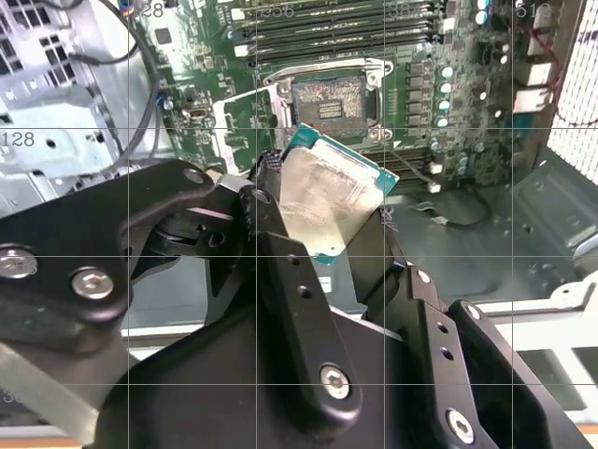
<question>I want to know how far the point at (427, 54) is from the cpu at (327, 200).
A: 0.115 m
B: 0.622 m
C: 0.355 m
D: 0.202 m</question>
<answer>D</answer>
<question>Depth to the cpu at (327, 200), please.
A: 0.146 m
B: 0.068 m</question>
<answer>A</answer>
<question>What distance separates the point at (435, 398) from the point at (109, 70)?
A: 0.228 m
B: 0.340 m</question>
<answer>B</answer>
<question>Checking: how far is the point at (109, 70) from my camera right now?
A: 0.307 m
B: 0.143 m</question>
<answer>A</answer>
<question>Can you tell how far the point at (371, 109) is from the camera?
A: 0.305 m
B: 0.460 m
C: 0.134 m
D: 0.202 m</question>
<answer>A</answer>
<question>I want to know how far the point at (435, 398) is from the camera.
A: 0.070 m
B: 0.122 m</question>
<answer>A</answer>
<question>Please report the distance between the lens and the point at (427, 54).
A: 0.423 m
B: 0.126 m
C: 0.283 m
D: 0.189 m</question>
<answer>C</answer>
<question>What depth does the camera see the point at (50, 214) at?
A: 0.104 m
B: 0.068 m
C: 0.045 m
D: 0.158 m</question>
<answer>B</answer>
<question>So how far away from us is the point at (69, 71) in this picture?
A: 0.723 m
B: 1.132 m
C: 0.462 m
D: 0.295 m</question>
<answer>D</answer>
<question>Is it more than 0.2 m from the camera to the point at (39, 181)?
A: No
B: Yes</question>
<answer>B</answer>
